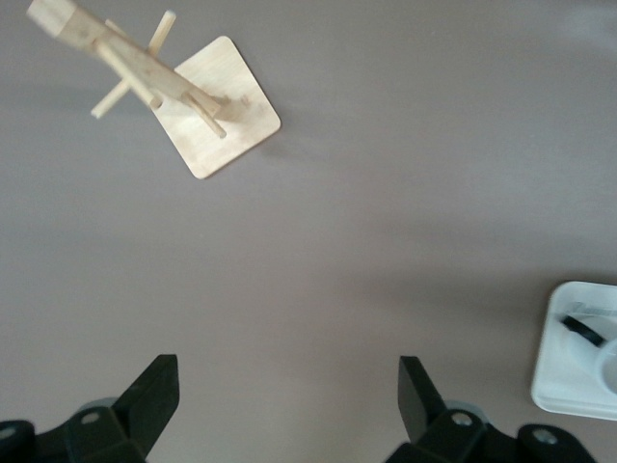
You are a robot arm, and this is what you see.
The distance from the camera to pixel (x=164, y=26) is 0.344 m.
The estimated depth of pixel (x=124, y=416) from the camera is 0.113 m.
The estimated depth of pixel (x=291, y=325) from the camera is 0.623 m.
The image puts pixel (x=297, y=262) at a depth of 0.608 m.
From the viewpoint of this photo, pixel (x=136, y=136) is 0.595 m away.
